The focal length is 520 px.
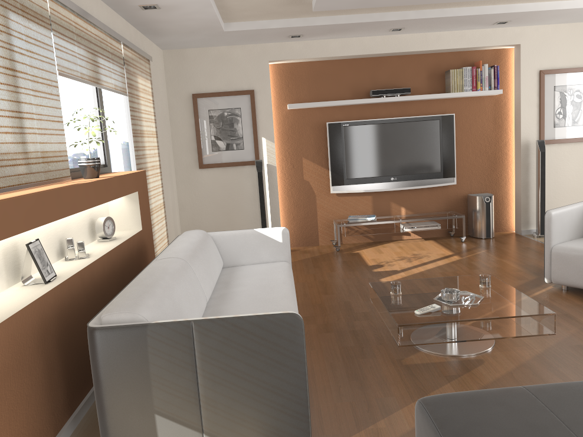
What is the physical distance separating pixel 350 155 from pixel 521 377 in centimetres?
405

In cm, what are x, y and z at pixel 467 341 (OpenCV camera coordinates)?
(99, 69, 296)

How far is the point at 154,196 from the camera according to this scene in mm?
5135

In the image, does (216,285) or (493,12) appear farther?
(493,12)

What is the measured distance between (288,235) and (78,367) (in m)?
2.02

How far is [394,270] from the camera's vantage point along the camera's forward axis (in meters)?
5.26

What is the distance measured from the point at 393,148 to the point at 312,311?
3028 mm

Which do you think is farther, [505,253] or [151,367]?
[505,253]

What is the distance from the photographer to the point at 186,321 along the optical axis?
216 centimetres

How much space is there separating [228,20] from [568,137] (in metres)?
4.29

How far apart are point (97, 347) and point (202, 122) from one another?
4416 mm

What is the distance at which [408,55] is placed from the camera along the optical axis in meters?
6.45

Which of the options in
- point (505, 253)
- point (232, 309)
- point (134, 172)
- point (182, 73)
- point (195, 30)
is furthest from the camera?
point (182, 73)

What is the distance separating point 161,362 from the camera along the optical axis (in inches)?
85.6

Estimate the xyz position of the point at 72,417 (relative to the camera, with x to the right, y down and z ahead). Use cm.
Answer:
(-110, 100, 263)

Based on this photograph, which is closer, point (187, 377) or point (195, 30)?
point (187, 377)

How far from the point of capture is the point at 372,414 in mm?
2585

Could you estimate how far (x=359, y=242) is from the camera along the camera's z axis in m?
6.77

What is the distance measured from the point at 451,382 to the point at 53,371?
2.04 m

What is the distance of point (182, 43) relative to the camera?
5.79 meters

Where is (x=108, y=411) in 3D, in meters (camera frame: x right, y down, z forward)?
(-0.77, 0.81, 2.20)

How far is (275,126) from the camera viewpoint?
653 cm

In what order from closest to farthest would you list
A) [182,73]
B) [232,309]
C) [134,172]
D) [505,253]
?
[232,309] → [134,172] → [505,253] → [182,73]
